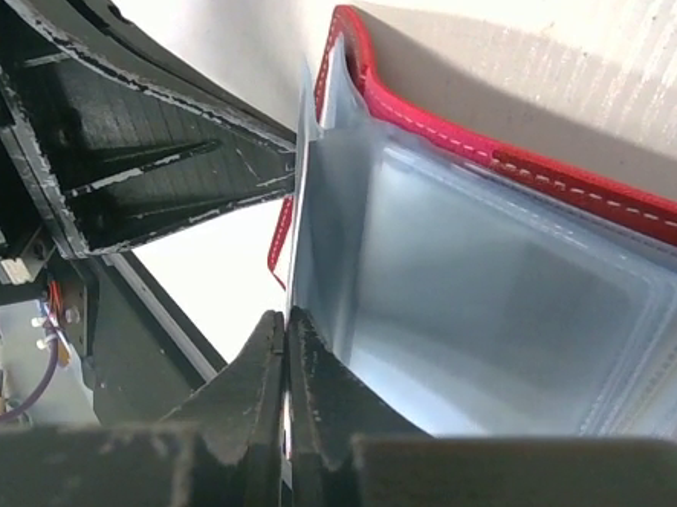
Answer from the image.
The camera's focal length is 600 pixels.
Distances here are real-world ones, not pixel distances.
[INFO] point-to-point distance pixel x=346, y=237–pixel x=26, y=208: 9.5 cm
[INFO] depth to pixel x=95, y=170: 17.3 cm
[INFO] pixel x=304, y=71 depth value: 20.4 cm
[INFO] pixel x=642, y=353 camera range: 12.6 cm
